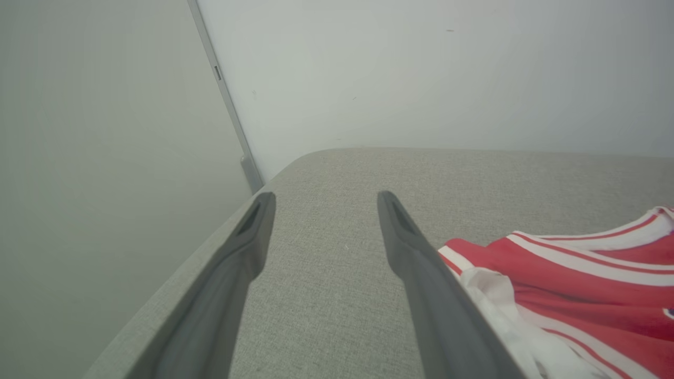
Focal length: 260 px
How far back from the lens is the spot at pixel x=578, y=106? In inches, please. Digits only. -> 18.2
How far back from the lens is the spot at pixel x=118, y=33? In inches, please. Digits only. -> 19.6
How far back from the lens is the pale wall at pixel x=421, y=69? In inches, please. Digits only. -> 21.5
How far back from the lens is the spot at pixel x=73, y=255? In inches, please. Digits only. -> 18.0
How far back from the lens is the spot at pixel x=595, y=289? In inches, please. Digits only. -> 6.3
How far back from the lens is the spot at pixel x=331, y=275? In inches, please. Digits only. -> 9.5
